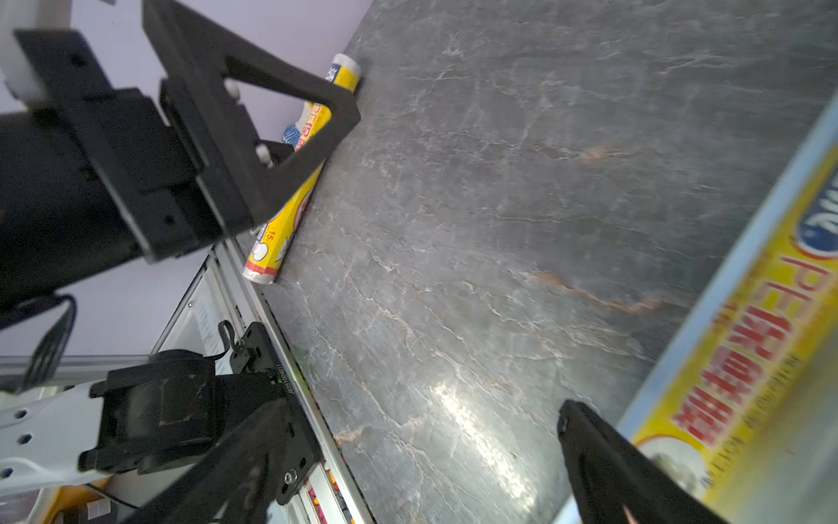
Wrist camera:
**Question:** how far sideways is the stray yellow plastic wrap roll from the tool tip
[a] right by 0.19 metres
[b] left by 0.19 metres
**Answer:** b

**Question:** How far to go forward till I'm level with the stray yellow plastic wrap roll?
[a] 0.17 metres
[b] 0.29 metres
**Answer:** b

